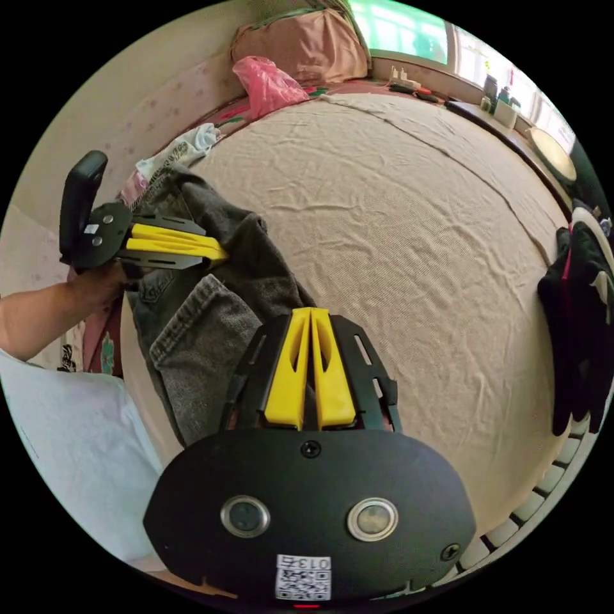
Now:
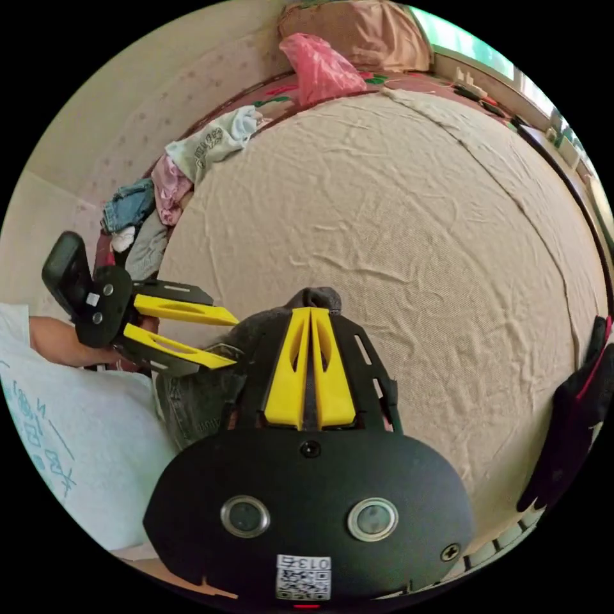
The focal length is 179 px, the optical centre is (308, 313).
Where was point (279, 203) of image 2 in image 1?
[239, 182]
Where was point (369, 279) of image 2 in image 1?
[318, 211]
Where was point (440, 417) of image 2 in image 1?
[424, 313]
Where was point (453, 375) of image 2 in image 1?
[418, 269]
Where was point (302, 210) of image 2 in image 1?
[258, 182]
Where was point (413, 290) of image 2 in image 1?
[358, 212]
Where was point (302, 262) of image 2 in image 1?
[261, 213]
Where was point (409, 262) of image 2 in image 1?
[349, 195]
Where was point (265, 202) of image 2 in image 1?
[227, 184]
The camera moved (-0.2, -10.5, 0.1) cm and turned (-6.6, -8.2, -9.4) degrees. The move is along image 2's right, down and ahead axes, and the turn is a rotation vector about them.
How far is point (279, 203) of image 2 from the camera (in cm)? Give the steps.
Same point in image 1: (239, 182)
Lens distortion: too large to triangulate
Depth ≈ 22.7 cm
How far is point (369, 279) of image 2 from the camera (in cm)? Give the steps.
Same point in image 1: (318, 211)
Lens distortion: too large to triangulate
Depth ≈ 17.9 cm
